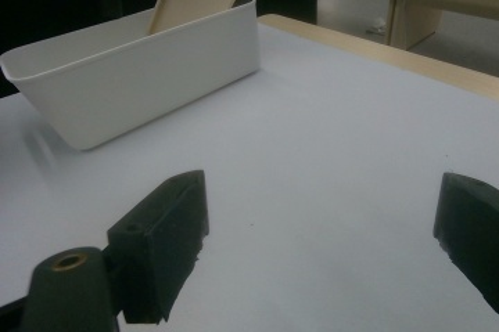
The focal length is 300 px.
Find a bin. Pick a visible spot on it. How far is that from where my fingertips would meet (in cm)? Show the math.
Where the fingertips would meet: pixel (317, 183), depth ≈ 11.2 cm
Bin: pixel (139, 83), depth ≈ 33.0 cm
Forward = object depth - fingertip depth = 33.0 - 11.2 = 21.8 cm
Right of the fingertips ≈ -17.8 cm
Down from the fingertips ≈ -9.7 cm
Straight-line distance = √(forward² + right² + down²) = √(21.8² + (-17.8)² + (-9.7)²) = 29.8 cm
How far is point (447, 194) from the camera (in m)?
0.092
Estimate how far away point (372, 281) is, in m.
0.206
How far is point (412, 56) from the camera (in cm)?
47.6
